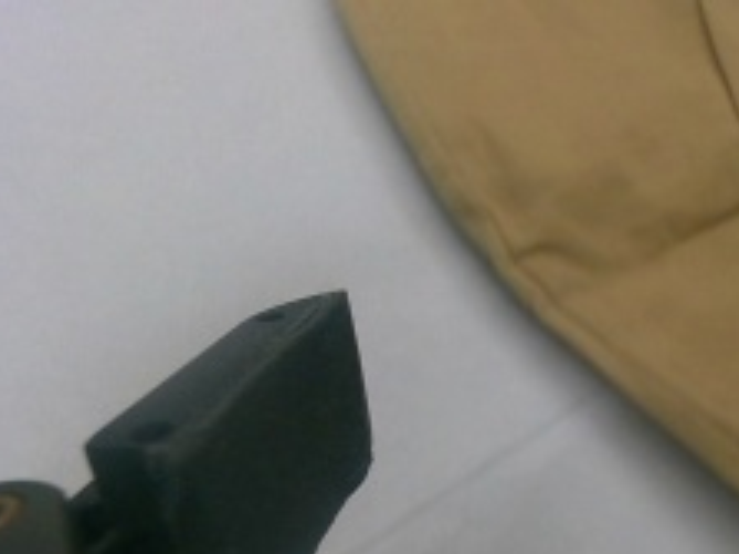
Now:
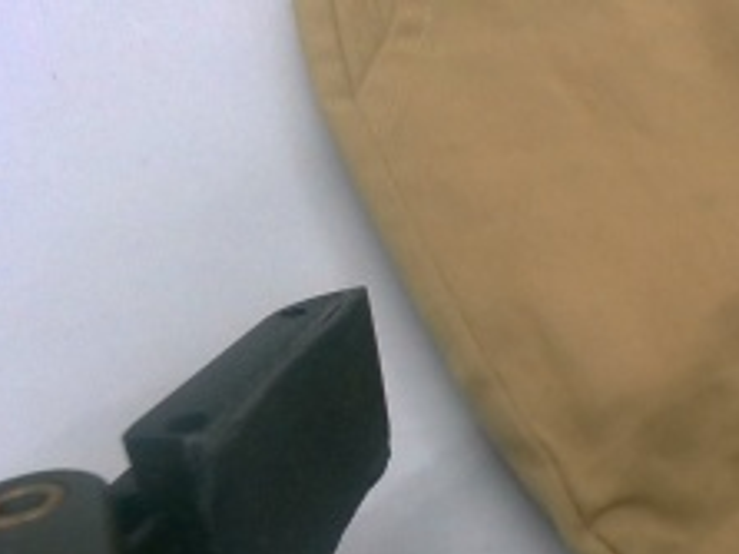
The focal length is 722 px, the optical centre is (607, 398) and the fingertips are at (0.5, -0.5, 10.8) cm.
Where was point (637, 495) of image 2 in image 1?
[553, 243]
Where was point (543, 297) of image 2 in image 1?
[492, 119]
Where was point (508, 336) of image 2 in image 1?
[465, 142]
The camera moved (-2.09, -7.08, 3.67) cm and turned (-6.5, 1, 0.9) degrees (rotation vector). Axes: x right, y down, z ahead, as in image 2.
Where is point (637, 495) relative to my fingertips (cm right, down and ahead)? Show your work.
In image 1: (553, 243)
Lens distortion: small
Without the rotation = (553, 243) rotated by (6.5, -1, -0.9) degrees = (535, 155)
Parallax in y = 155 - 495 = -340 px
Pixels from centre = 155 - 398 = -243 px
Depth = (focal length × move down - pixels from centre × move ahead) / parallax = (722 × (-7.08) - (-243) × 3.67) / (-340) = (-5111.76 - (-891.81)) / (-340) = -4219.95 / (-340) = 12.4 cm
Right of the camera = (x - centre x) × depth / focal length = (637 - 607) × 12.4 / 722 = 0.5 cm
Down from the camera = (y - centre y) × depth / focal length = (495 - 398) × 12.4 / 722 = 1.7 cm
Offset = (right, down, depth) - fingertips = (0.5, 1.7, 12.4) - (0.5, -0.5, 10.8) = (0.0, 2.2, 1.6) cm
Is that point where the fingertips would close? no
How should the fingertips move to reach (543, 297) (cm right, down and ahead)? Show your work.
In image 1: (492, 119)
Lens distortion: small
Without the rotation = (492, 119) rotated by (6.5, -1, -0.9) degrees = (467, 21)
Parallax in y = 21 - 297 = -276 px
Pixels from centre = 21 - 398 = -377 px
Depth = (focal length × move down - pixels from centre × move ahead) / parallax = (722 × (-7.08) - (-377) × 3.67) / (-276) = (-5111.76 - (-1383.59)) / (-276) = -3728.17 / (-276) = 13.5 cm
Right of the camera = (x - centre x) × depth / focal length = (543 - 607) × 13.5 / 722 = -1.2 cm
Down from the camera = (y - centre y) × depth / focal length = (297 - 398) × 13.5 / 722 = -1.9 cm
Offset = (right, down, depth) - fingertips = (-1.2, -1.9, 13.5) - (0.5, -0.5, 10.8) = (-1.7, -1.4, 2.7) cm
Is that point where the fingertips would close? no
